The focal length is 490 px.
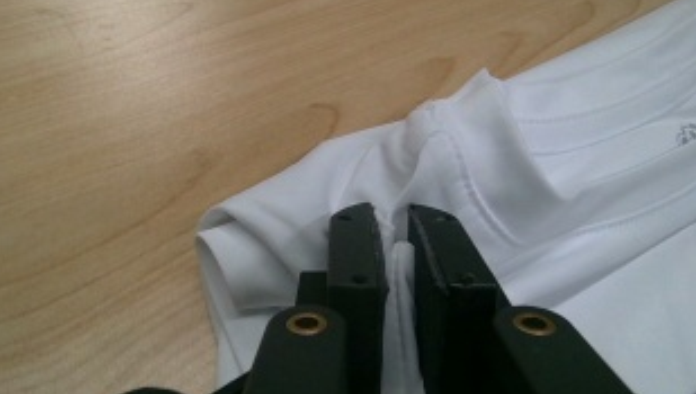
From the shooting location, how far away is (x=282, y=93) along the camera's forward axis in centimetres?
15.2

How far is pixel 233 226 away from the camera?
0.320ft

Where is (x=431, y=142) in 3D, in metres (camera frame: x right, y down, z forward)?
(0.019, -0.012, 0.111)

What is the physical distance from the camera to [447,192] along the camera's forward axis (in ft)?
0.365

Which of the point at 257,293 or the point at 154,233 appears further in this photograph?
the point at 154,233

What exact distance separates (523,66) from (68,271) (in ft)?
0.516

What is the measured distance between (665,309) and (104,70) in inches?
6.55

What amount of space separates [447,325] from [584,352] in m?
0.020

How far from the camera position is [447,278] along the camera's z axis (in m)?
0.077

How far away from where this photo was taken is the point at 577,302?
0.115 meters

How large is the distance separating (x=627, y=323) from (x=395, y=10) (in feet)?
0.434

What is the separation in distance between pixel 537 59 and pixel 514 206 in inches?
3.59

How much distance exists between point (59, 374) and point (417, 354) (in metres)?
0.073

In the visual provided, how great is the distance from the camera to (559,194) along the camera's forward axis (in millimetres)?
121

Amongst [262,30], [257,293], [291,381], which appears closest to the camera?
[291,381]

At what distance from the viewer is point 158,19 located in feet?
0.536

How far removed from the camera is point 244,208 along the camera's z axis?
99 millimetres

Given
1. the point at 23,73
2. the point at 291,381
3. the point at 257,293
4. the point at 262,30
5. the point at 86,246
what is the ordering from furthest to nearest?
1. the point at 262,30
2. the point at 23,73
3. the point at 86,246
4. the point at 257,293
5. the point at 291,381

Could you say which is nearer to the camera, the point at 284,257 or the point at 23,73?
the point at 284,257

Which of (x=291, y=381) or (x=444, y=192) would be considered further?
(x=444, y=192)

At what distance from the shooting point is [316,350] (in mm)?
65

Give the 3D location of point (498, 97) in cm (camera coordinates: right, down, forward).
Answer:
(4.0, -2.6, 13.0)

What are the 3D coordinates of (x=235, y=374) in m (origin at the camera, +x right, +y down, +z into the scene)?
(-0.022, 0.034, 0.092)
